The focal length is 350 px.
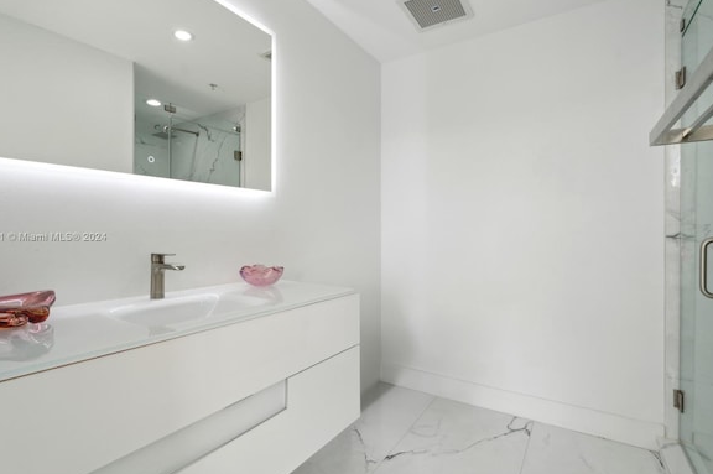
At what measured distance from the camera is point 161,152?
1.28 metres

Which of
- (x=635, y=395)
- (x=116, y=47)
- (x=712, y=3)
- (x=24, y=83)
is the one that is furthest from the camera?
(x=635, y=395)

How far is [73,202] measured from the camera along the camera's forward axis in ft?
3.45

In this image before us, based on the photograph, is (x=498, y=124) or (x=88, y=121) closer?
(x=88, y=121)

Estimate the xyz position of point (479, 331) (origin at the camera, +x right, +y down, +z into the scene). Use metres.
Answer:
(0.79, 0.60, 2.28)

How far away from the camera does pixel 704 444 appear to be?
145cm

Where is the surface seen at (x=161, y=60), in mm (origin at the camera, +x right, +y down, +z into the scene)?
(-735, -665, 1290)

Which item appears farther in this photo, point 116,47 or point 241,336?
point 116,47

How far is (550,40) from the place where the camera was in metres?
2.09

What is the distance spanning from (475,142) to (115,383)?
2.22 metres

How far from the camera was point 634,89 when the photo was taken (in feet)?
6.16

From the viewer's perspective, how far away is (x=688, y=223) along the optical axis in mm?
1676

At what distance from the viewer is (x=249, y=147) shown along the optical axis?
63.1 inches

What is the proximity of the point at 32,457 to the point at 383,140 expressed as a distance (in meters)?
2.45

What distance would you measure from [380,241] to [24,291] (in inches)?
79.3

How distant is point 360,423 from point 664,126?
190 centimetres

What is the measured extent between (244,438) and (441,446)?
1201mm

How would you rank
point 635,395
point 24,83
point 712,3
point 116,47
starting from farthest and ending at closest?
point 635,395
point 712,3
point 116,47
point 24,83

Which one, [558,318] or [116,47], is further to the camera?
[558,318]

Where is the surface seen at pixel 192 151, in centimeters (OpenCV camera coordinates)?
(-67, -34, 139)

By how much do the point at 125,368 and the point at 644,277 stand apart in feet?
7.46

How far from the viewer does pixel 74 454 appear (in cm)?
64

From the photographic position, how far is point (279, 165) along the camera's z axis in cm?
175
